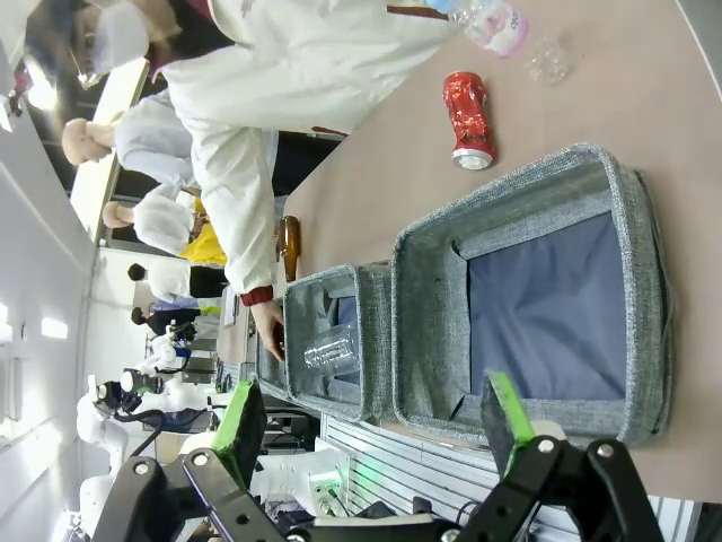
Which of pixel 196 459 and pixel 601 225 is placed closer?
pixel 196 459

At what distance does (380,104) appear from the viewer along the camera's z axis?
75.4 cm

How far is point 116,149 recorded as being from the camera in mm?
1191

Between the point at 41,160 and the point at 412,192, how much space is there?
3.355 metres

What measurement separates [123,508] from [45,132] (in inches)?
179.52

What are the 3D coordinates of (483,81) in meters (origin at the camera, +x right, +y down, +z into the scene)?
(0.163, -0.263, 0.485)

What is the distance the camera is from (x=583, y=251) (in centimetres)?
32.9

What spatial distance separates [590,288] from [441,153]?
316mm

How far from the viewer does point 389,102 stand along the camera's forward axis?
71.8 cm

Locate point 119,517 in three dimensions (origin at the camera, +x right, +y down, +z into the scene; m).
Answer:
(-0.054, 0.053, 0.068)

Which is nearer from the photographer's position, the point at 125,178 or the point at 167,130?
the point at 167,130

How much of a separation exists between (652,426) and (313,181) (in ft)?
3.187

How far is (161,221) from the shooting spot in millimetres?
2368

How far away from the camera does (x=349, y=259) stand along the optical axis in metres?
0.804

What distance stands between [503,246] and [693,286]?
8.40 inches

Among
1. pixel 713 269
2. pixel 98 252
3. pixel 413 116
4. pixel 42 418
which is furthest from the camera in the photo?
pixel 98 252

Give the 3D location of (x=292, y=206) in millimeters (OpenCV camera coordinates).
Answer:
(-209, -221, 1212)

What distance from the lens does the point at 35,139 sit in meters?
2.254

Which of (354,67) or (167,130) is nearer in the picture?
(354,67)

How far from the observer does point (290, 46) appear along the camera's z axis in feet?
2.020

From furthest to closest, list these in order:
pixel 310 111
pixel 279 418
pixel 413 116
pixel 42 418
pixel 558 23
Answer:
pixel 42 418
pixel 279 418
pixel 310 111
pixel 413 116
pixel 558 23

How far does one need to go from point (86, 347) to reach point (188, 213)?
3.151m

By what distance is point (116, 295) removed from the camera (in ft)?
14.708
